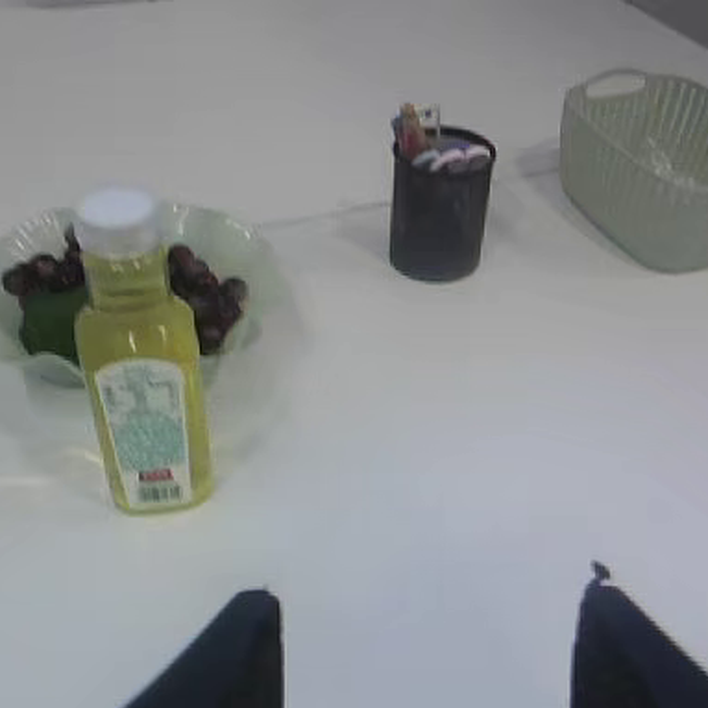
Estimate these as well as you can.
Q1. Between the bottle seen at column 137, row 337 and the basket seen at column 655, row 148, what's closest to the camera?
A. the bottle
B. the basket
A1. A. the bottle

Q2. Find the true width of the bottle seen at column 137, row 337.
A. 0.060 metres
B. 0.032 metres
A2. A. 0.060 metres

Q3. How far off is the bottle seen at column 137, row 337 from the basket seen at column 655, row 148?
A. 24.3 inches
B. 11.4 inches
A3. A. 24.3 inches

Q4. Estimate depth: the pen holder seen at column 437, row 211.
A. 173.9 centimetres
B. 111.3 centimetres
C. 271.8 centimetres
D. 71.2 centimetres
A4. D. 71.2 centimetres

